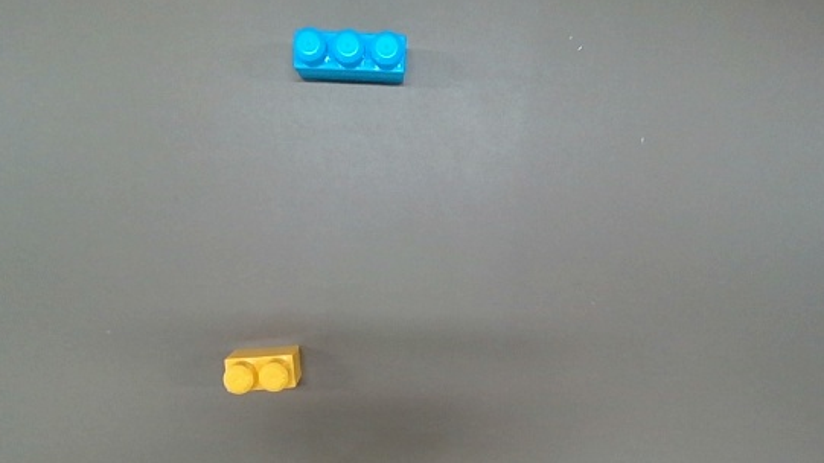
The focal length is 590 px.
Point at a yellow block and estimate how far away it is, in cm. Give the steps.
Pixel: (273, 367)
Edge pixels: (225, 372), (301, 367)
Size in the image = √((301 - 225)² + (372 - 367)²) = 76 px
Physical size ≈ 6.6 cm
Depth = focal length · physical size / size in the image = 590 · 6.6 / 76 = 51.2 cm
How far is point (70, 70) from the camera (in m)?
0.527
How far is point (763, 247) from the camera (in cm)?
56.1
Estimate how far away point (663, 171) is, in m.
0.549
